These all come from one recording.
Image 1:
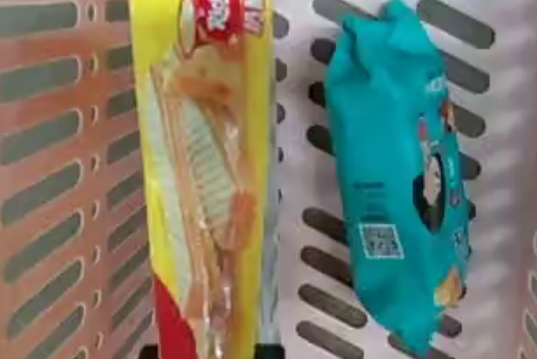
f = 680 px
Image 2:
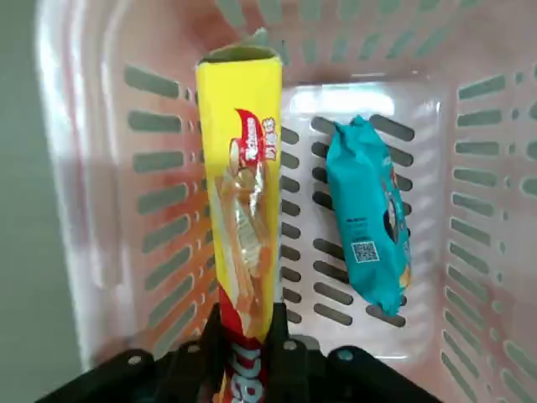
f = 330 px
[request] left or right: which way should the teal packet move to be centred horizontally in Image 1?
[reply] left
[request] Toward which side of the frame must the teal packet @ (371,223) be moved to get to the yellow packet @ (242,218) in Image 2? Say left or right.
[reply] left
